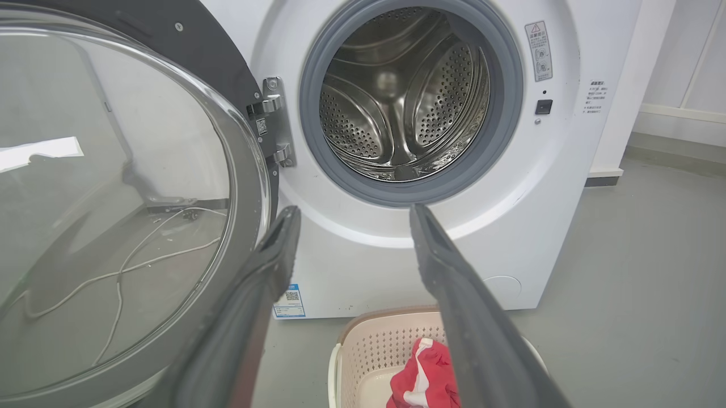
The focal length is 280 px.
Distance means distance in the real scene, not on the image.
* **distance between pixel x=382, y=297 and pixel x=565, y=309:** 45 centimeters
* **which farther pixel x=330, y=50 or pixel x=185, y=52:** pixel x=330, y=50
* **farthest of pixel x=565, y=309 and pixel x=663, y=141:** pixel x=663, y=141
* **camera depth of pixel x=382, y=297:** 60 centimeters
